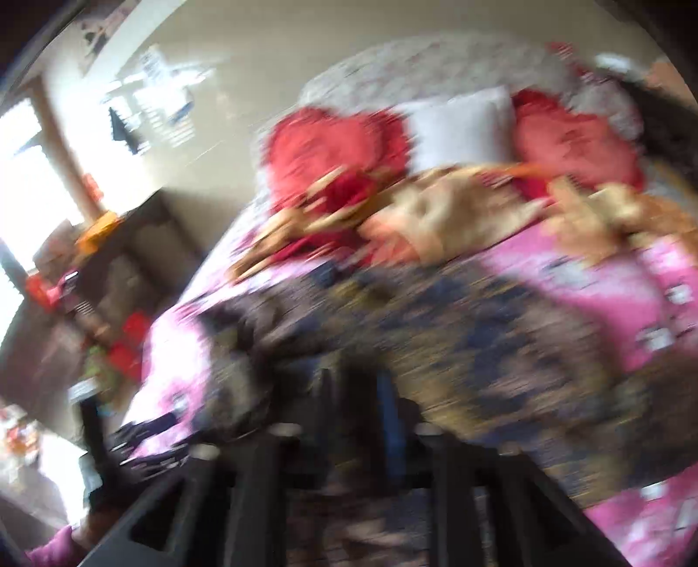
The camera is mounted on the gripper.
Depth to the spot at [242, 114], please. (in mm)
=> The depth is 898 mm.
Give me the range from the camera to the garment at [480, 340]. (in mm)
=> Its depth is about 181 mm.
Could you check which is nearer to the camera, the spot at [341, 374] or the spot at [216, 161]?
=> The spot at [341, 374] is the nearer one.
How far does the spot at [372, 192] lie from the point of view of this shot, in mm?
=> About 308 mm.
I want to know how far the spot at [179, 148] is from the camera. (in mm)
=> Its depth is about 1027 mm.
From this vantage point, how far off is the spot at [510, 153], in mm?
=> Approximately 492 mm.
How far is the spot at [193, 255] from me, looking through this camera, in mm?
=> About 1585 mm from the camera.
